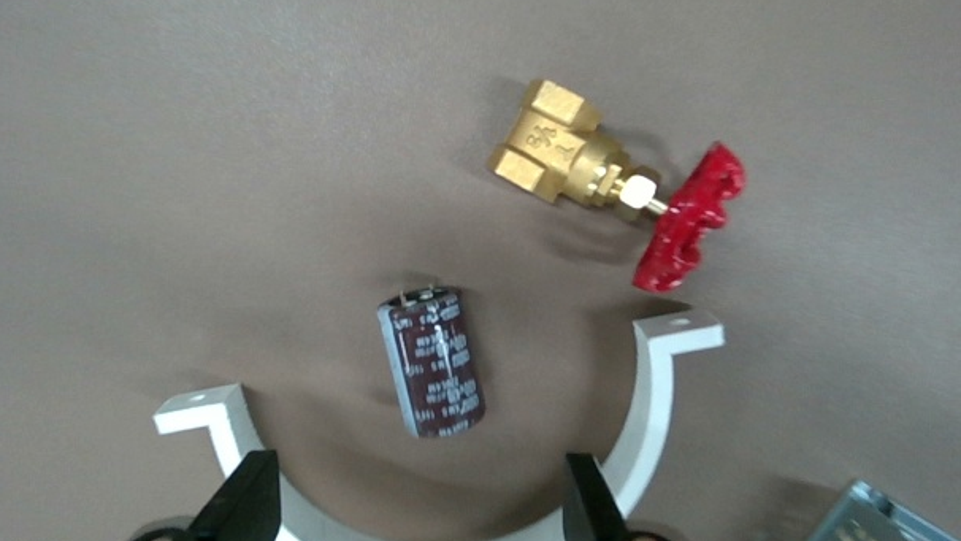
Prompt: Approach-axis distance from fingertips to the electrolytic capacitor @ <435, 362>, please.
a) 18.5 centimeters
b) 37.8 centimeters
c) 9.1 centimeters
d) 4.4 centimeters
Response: d

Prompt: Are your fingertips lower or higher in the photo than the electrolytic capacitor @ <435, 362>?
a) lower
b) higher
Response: a

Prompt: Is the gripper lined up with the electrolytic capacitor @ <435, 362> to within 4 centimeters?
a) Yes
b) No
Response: a

